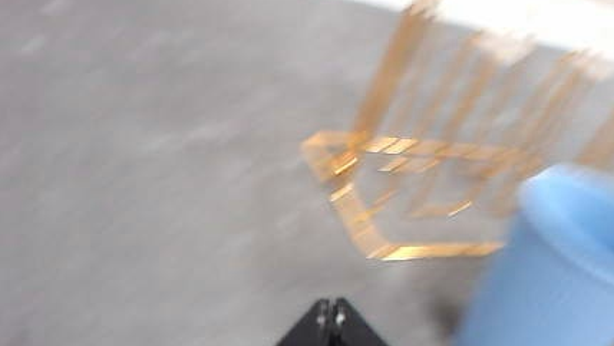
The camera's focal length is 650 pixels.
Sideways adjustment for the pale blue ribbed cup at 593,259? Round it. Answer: Right 11 centimeters
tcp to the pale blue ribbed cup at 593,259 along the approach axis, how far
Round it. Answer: Roughly 14 centimeters
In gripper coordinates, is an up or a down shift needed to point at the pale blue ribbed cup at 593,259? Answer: Down
